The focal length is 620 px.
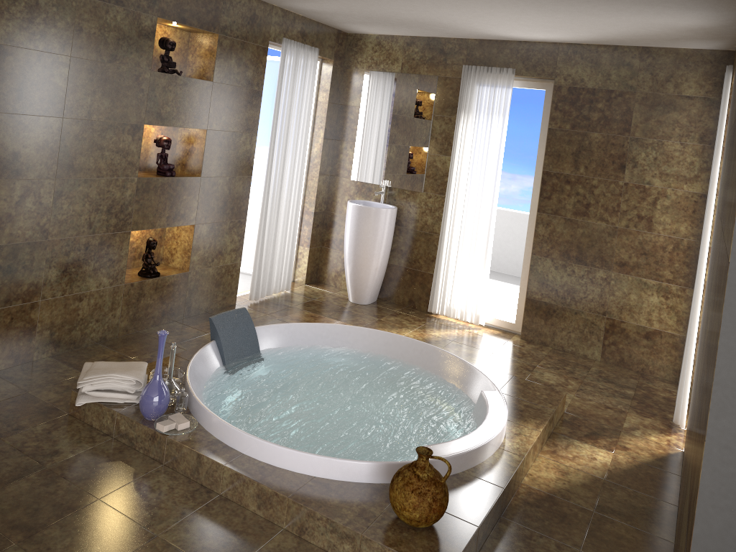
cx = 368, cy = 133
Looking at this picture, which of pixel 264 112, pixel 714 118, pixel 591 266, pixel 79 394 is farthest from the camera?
pixel 264 112

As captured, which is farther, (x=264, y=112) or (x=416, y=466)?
(x=264, y=112)

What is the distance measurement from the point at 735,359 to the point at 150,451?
8.28ft

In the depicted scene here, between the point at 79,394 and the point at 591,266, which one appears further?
the point at 591,266

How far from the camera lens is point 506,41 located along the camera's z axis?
5393 mm

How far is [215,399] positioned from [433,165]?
9.84ft

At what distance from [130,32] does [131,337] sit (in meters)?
2.02

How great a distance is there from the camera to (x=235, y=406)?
3.21 m

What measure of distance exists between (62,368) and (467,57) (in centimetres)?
388

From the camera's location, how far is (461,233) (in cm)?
548

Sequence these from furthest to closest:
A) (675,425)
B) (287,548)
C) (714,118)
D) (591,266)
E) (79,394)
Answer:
(591,266)
(714,118)
(675,425)
(79,394)
(287,548)

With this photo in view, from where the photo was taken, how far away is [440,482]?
2342 millimetres

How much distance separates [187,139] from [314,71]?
144cm

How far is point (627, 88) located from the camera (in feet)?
16.1

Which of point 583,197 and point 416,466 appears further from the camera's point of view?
point 583,197

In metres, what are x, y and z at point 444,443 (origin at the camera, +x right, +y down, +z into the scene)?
(0.35, 1.42, 2.85)

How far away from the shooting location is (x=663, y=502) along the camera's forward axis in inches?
117

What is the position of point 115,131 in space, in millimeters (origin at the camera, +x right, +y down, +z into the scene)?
(-1595, -12, 3922)

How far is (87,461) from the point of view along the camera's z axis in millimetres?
2701

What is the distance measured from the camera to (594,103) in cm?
501

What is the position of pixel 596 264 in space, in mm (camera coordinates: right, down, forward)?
(1815, 1048, 4941)

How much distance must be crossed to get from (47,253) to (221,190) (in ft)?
4.72

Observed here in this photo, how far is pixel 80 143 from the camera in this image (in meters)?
3.71
